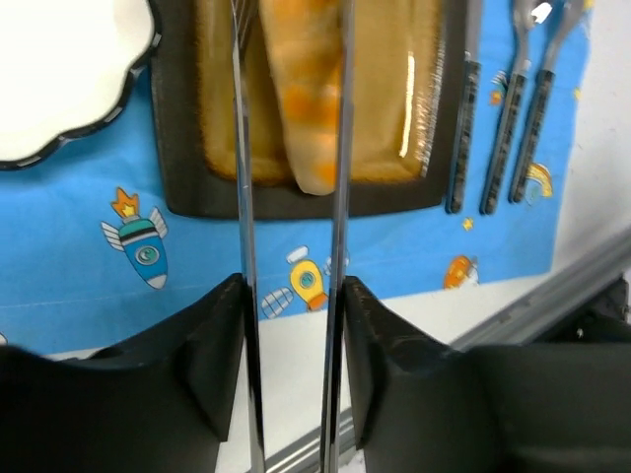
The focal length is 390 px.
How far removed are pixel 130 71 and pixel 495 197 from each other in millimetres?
292

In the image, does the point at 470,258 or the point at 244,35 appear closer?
the point at 244,35

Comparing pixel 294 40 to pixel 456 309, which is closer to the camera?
pixel 294 40

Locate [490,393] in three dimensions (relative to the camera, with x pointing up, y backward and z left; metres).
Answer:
(-0.015, -0.037, -0.018)

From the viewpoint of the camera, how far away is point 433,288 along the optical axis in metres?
0.322

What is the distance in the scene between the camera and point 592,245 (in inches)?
17.50

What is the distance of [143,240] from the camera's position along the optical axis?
0.202 m

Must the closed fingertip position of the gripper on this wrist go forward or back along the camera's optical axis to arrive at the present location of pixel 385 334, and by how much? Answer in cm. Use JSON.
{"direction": "back", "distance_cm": 6.2}

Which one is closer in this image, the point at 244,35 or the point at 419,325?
the point at 244,35

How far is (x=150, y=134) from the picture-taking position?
0.629 feet

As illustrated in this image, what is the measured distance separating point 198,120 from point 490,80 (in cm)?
24.5

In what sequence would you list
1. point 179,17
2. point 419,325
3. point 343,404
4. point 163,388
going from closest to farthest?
1. point 163,388
2. point 179,17
3. point 343,404
4. point 419,325

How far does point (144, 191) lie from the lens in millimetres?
197

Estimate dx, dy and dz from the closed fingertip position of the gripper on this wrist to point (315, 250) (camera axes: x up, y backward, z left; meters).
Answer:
(0.010, -0.108, -0.011)

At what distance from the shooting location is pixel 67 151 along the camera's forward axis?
0.581 ft

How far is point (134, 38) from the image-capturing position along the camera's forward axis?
151mm

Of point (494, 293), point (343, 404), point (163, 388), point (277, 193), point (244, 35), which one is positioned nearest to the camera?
point (163, 388)

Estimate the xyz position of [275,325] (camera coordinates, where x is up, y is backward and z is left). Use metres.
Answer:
(-0.056, -0.254, 0.021)

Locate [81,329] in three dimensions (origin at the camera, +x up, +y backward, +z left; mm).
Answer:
(-46, -196, 116)

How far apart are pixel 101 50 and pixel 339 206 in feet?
0.475

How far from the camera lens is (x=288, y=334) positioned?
0.854 feet

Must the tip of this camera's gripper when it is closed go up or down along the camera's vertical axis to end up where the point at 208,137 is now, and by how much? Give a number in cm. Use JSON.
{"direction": "up", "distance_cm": 6.8}

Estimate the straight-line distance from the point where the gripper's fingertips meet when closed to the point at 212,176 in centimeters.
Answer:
8.0

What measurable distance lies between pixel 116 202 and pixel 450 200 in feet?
0.783

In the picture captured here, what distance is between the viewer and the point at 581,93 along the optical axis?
37.5cm

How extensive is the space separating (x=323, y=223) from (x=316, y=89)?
0.091m

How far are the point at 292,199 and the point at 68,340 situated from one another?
13.9cm
